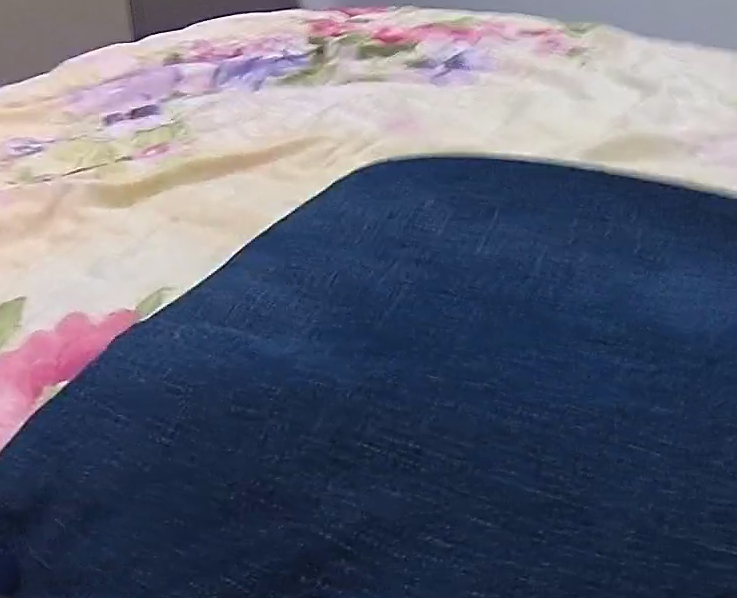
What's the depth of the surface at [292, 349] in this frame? 243 mm.
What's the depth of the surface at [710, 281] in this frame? 239 mm.
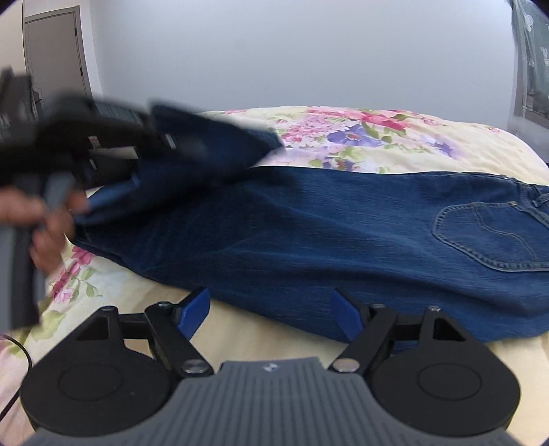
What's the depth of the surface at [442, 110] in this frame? 1327 mm.
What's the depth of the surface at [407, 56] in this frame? 1199 mm.
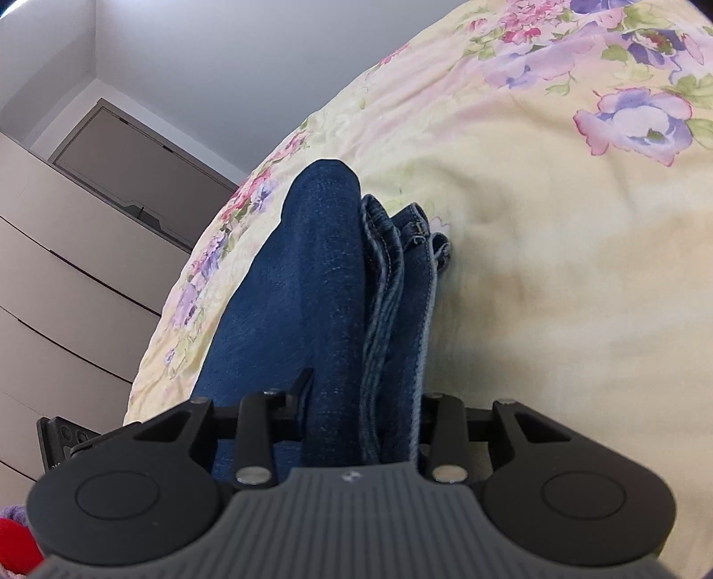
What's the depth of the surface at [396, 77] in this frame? 394 mm.
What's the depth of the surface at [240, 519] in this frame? 44 mm.
